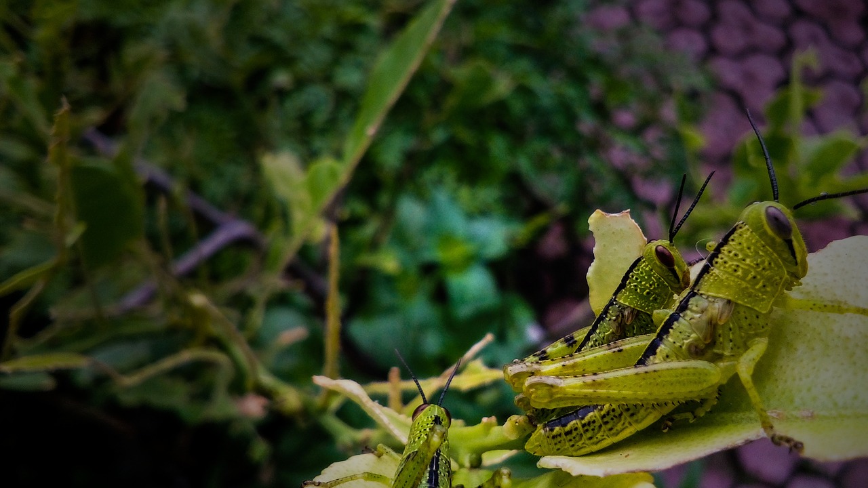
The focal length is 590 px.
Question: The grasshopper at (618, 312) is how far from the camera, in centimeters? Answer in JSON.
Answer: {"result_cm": 7.4}

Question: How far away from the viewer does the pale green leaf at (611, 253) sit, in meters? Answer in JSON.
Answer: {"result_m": 0.079}

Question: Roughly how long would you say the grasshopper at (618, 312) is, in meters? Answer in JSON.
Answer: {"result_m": 0.038}

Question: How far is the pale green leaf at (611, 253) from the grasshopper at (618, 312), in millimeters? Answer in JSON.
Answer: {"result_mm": 9}

